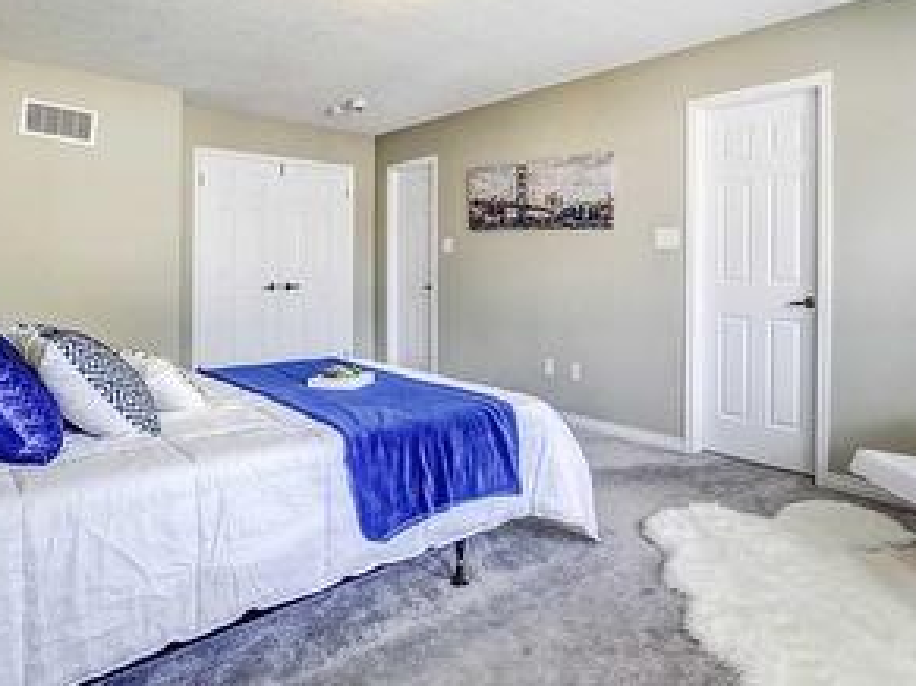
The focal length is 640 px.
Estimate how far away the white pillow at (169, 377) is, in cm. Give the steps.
Opposite edges: (123, 350), (204, 406)
Actual size ≈ 34.6 cm
Size in pixels = √((204 − 123)² + (406 − 350)²) = 98 px
Depth = focal length × actual size / size in pixels = 640 × 34.6 / 98 = 226.0 cm
